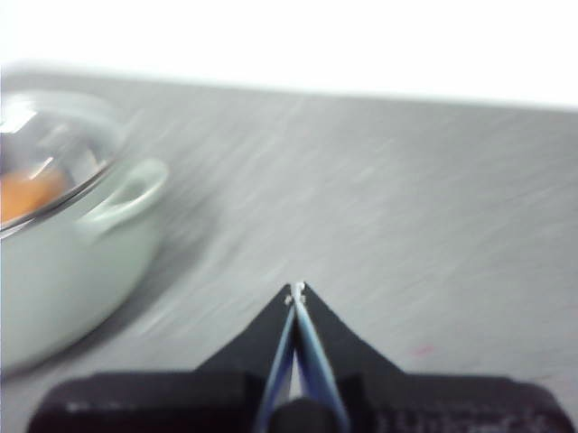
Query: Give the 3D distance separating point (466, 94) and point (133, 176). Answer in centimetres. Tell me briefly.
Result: Around 59.7 cm, point to point.
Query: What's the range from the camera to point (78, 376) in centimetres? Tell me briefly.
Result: The depth is 32.7 cm.
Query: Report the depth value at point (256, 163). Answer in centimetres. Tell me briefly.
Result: It's roughly 56.8 cm from the lens.
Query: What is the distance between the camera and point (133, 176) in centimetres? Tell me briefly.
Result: 33.8 cm, roughly.
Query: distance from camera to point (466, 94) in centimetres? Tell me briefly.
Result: Close to 71.1 cm.
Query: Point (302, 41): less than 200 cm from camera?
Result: yep
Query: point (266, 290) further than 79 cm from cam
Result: nope
